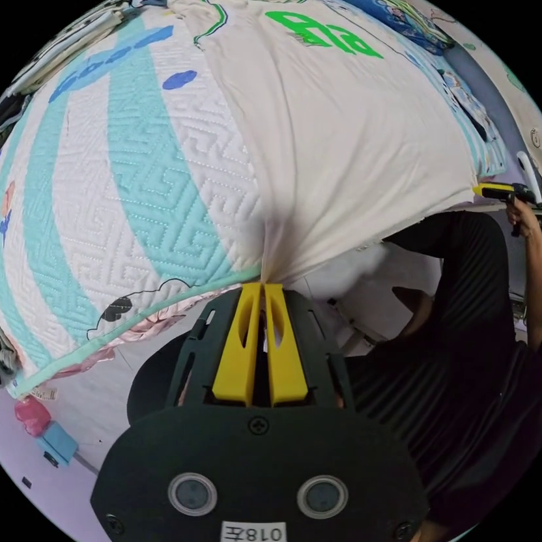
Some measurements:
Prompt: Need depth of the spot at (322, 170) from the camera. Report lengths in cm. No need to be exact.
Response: 19 centimetres.

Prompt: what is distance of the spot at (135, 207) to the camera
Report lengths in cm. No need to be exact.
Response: 14 centimetres.

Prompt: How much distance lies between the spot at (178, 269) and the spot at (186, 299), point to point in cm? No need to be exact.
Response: 5 centimetres.

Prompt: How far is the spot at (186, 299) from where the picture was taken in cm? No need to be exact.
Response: 22 centimetres.

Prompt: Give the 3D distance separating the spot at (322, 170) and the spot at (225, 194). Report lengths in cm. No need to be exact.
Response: 11 centimetres.

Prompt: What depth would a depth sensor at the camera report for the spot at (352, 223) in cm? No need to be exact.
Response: 22 centimetres.

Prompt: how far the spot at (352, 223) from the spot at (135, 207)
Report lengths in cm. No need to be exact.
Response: 25 centimetres.

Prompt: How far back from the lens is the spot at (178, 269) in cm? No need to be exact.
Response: 18 centimetres.

